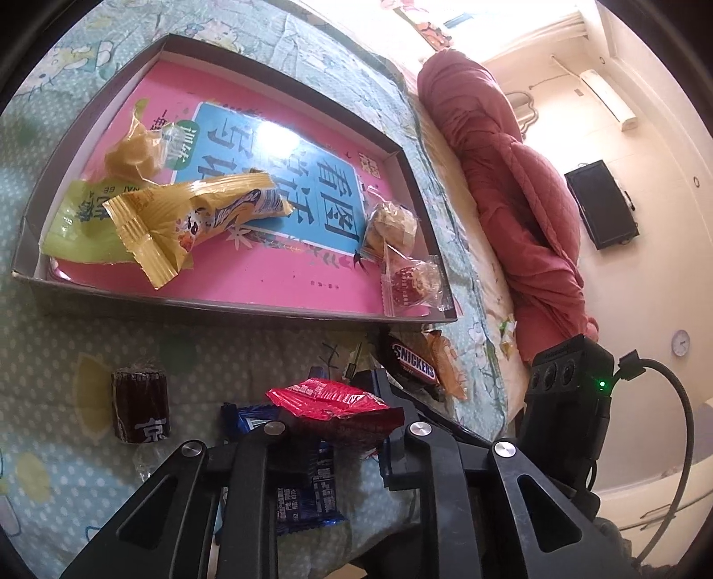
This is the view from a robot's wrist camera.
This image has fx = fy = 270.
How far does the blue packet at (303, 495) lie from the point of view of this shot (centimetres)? 10.8 cm.
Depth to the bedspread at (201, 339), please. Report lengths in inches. 4.7 in.
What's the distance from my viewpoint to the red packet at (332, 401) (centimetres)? 8.2 cm.
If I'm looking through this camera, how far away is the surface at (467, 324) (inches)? 14.2 in.
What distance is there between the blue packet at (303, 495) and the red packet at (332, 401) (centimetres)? 6.9 cm.
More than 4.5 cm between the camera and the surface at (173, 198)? Yes.
